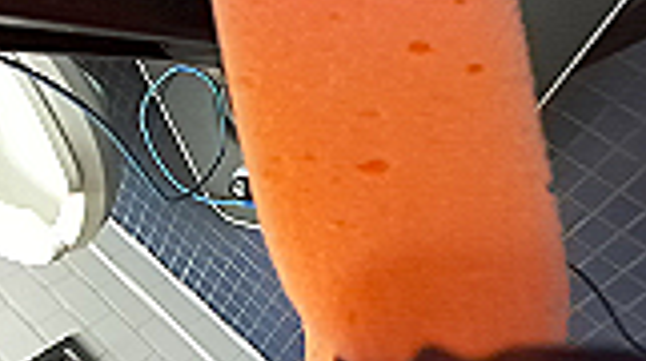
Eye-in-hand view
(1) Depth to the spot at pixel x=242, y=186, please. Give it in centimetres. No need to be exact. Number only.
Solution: 47
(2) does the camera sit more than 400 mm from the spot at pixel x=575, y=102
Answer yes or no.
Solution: Yes
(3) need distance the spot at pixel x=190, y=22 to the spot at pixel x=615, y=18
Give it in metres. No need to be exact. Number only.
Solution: 0.35
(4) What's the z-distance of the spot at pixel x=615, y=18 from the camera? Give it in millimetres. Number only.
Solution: 304
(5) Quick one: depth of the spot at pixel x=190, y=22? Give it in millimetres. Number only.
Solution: 176
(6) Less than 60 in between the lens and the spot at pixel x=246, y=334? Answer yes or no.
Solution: Yes
